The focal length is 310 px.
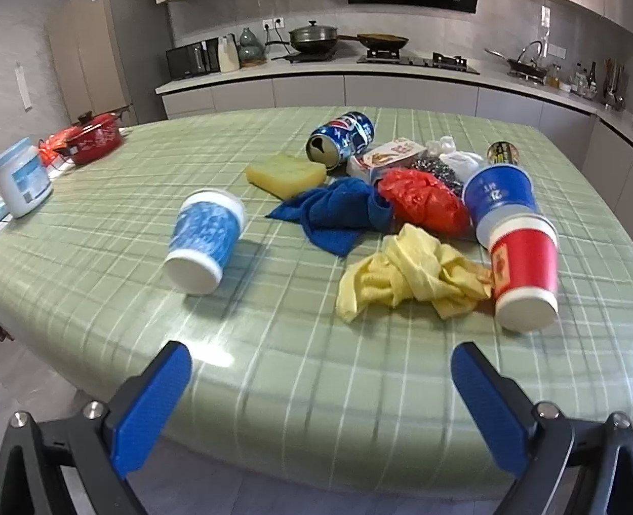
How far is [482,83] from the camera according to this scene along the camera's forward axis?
131.0cm

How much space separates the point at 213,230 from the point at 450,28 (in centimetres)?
217.3

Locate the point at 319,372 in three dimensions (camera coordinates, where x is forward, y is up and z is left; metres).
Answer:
(0.201, -0.078, -0.002)

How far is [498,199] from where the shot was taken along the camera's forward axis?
0.24 meters

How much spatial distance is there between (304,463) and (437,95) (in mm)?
1724

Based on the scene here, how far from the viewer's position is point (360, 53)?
173.5 cm

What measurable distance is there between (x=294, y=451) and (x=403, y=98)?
1.70 m

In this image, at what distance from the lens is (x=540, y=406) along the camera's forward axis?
0.07 m

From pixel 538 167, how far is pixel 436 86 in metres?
1.26

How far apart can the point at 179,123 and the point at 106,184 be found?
0.985ft

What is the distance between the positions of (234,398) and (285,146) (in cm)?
40.6

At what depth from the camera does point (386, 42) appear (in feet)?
4.80

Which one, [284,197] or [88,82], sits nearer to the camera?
[284,197]

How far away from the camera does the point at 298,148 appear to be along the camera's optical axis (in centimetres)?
47.5

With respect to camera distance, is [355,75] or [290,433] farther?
[355,75]

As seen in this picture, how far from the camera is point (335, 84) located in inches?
59.49

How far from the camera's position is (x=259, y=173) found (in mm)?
378

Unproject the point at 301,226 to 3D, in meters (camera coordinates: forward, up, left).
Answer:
(0.323, 0.033, 0.016)

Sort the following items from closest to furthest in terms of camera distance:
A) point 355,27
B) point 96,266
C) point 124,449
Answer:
point 124,449 → point 96,266 → point 355,27

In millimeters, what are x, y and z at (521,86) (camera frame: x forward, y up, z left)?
(1234, 940, -1127)

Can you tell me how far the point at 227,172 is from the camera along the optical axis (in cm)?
43.3

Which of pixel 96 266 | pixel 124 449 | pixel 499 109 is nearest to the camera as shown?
pixel 124 449

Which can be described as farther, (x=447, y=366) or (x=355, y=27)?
(x=355, y=27)
